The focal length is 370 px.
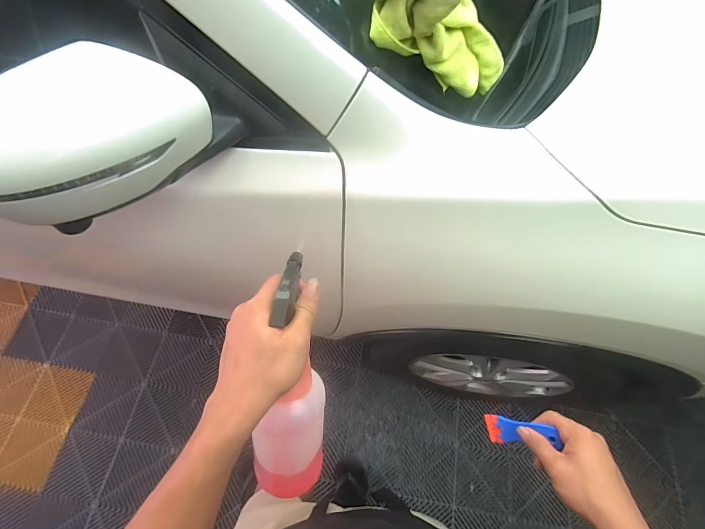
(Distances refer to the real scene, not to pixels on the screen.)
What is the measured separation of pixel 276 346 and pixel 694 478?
181.6 cm

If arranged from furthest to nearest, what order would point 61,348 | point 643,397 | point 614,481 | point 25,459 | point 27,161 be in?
1. point 61,348
2. point 25,459
3. point 643,397
4. point 614,481
5. point 27,161

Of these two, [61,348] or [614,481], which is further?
[61,348]

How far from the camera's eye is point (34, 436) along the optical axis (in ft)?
4.289

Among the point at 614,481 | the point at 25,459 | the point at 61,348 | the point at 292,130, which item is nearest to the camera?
the point at 614,481

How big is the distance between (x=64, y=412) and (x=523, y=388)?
5.307 feet

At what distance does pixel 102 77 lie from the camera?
384 millimetres

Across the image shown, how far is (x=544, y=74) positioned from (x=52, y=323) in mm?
1851

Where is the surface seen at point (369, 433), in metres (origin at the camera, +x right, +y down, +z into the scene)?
(0.064, 0.621, 1.355)

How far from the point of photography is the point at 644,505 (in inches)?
51.27

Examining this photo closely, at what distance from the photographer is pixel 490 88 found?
56.3 centimetres

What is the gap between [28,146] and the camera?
35.6 cm

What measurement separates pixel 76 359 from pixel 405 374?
4.277 feet

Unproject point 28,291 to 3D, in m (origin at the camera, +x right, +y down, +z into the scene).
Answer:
(-1.356, 0.112, 1.546)

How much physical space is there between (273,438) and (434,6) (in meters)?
0.527

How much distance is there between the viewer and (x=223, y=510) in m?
1.017

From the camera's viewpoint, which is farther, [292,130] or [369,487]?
[369,487]

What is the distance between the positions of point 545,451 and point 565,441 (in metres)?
0.026

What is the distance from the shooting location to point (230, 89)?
1.608ft

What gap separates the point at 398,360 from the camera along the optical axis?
1.441 metres

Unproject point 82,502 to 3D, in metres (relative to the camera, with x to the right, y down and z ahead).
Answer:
(-0.909, 0.798, 1.242)

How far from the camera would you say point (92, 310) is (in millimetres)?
1524

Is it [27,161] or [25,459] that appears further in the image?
[25,459]
